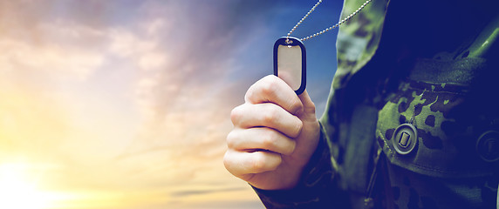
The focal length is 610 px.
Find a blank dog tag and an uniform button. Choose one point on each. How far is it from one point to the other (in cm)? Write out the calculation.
Blank dog tag: at (290, 63), depth ≈ 50.9 cm
Uniform button: at (405, 138), depth ≈ 49.8 cm
Offset across the image ≈ 11.2 cm
Depth offset = 50.9 - 49.8 = 1.1 cm
Distance = √(offset across the image² + depth offset²) = √(11.2² + 1.1²) = 11.3 cm
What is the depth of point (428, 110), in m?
0.488
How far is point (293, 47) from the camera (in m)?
0.506
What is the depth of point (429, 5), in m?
0.522
